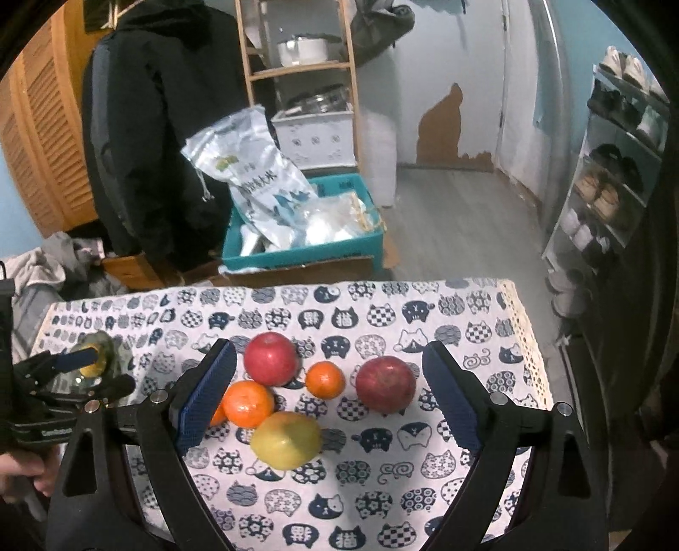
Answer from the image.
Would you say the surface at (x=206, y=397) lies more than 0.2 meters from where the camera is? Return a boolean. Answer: False
